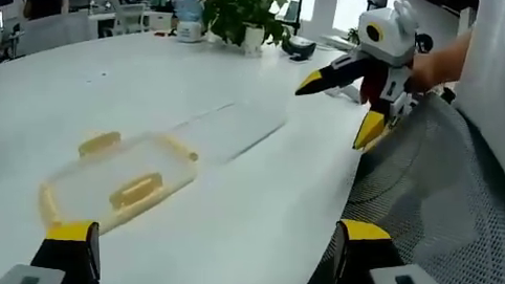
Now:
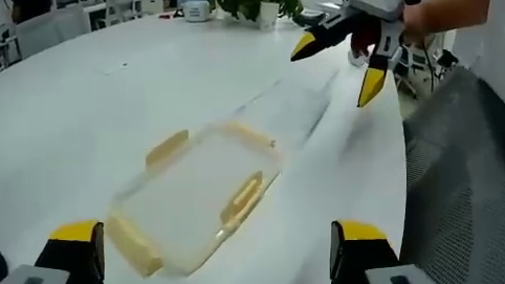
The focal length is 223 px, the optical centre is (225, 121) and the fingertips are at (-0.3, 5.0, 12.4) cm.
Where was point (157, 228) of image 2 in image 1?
[71, 203]
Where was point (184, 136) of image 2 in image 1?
[116, 138]
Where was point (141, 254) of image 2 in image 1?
[51, 217]
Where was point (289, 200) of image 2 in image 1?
[192, 206]
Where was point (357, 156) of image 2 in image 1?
[281, 178]
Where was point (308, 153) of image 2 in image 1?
[228, 169]
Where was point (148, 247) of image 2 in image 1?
[56, 214]
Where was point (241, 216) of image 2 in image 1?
[134, 208]
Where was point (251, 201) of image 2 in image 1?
[149, 199]
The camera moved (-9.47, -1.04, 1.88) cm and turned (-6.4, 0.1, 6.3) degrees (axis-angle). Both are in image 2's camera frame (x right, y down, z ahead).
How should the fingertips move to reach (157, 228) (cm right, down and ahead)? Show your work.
In image 1: (71, 203)
Lens distortion: too large to triangulate
Depth ≈ 17.8 cm
Right of the camera ≈ -6.2 cm
Down from the camera ≈ 9.7 cm
Offset = (right, down, depth) - fingertips = (-6.2, 9.7, 17.8) - (-0.3, 5.0, 12.4) = (-5.9, 4.7, 5.4) cm
Would the fingertips close on that exact spot? no
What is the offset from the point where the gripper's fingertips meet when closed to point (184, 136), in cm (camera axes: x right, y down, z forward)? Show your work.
In image 1: (116, 138)
Lens distortion: too large to triangulate
Depth ≈ 24.5 cm
Right of the camera = (x - centre x) * depth / focal length = (184 - 225) * 24.5 / 223 = -4.5 cm
Down from the camera = (y - centre y) * depth / focal length = (136 - 121) * 24.5 / 223 = 1.6 cm
Offset = (right, down, depth) - fingertips = (-4.5, 1.6, 24.5) - (-0.3, 5.0, 12.4) = (-4.2, -3.4, 12.1) cm
Would the fingertips close on that exact spot? no
